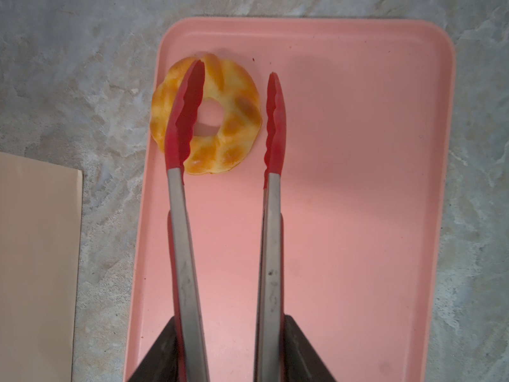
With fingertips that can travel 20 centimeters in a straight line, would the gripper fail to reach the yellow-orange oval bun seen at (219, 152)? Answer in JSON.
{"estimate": false}
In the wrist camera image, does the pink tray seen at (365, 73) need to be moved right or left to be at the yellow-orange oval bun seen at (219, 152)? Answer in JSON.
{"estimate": "left"}
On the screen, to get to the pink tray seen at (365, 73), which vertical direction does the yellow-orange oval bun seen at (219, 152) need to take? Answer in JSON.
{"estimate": "up"}
